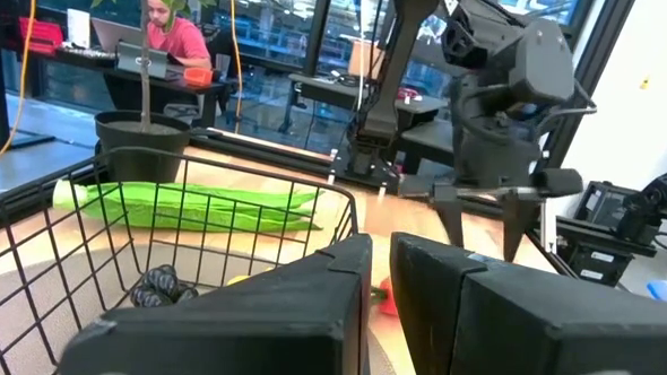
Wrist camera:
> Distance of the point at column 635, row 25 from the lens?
around 119.9 in
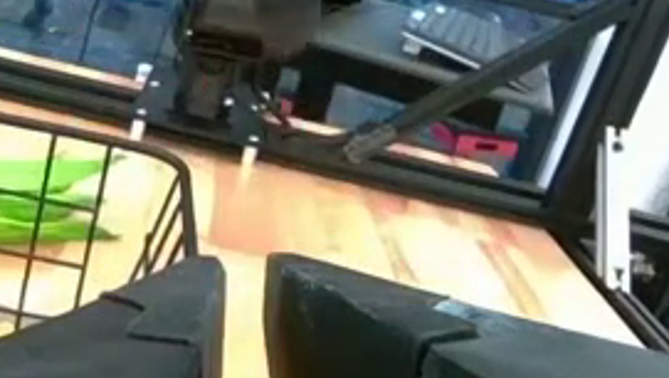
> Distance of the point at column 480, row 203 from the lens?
around 34.4 in
